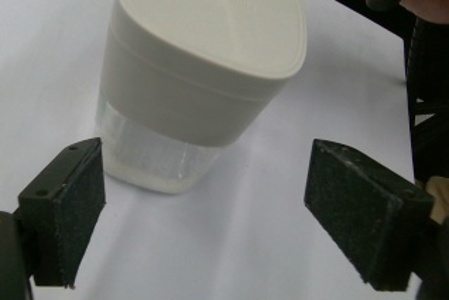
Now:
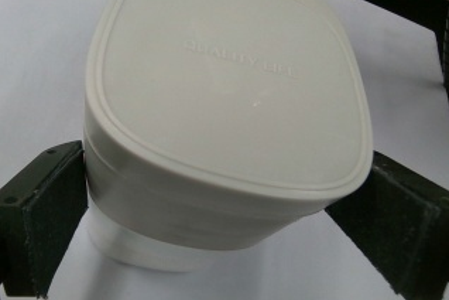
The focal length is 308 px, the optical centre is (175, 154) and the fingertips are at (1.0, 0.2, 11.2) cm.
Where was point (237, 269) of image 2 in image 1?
[219, 194]
